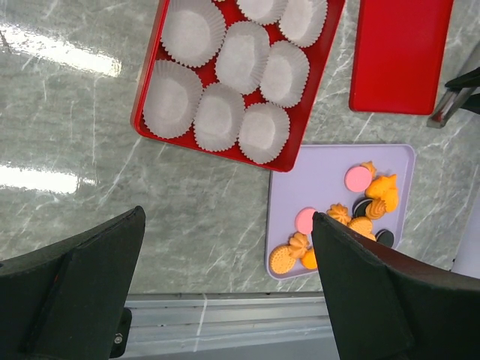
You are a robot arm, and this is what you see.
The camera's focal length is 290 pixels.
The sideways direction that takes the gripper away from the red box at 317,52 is left.
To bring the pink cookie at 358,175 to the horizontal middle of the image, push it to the left.
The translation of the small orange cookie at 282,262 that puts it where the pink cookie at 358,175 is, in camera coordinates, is 13.3cm to the right, 13.9cm up and 2.4cm forward.
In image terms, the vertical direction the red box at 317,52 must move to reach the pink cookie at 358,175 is down.
